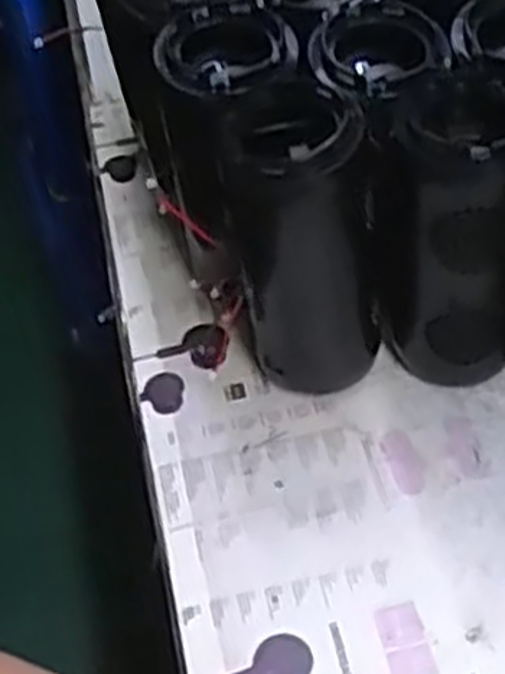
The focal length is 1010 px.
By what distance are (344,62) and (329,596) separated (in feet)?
0.761

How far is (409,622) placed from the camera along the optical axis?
0.409m

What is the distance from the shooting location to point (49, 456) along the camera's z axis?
3.660 ft

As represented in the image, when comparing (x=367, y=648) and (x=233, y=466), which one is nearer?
(x=367, y=648)

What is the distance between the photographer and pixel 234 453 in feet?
1.552

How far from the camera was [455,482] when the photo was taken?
45.2 centimetres

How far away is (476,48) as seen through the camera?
451mm

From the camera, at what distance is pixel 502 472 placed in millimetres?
453

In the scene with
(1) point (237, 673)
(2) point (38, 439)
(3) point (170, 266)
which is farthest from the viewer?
(2) point (38, 439)

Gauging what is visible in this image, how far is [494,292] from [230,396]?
0.468ft

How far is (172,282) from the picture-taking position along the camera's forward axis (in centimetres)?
55.0

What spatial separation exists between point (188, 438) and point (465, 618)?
156mm

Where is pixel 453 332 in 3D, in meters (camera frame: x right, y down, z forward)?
(0.092, -0.002, 0.457)

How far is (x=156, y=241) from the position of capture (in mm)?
585

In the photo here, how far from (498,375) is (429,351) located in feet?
0.135

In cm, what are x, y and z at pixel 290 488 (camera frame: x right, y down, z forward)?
(1.8, 6.9, 45.7)

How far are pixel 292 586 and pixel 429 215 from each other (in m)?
0.165

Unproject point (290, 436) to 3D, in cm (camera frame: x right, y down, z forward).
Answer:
(1.8, 4.7, 47.6)

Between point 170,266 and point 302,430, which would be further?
point 170,266

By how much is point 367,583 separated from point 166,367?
0.513ft

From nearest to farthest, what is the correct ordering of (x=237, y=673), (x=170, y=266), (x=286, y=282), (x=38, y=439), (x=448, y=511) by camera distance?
(x=237, y=673), (x=448, y=511), (x=286, y=282), (x=170, y=266), (x=38, y=439)

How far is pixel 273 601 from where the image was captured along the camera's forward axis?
0.418 metres
